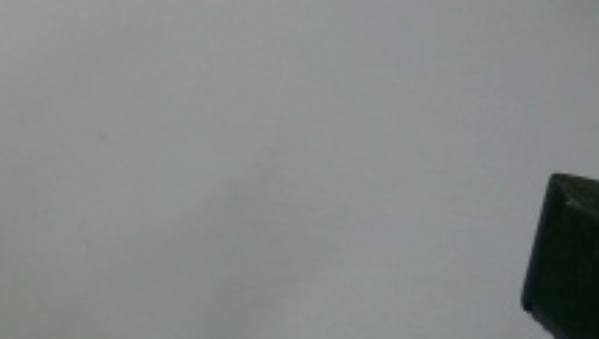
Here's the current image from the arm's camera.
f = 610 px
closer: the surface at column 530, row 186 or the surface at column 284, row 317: surface at column 284, row 317
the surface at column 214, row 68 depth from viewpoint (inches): 9
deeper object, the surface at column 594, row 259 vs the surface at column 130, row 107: surface at column 130, row 107
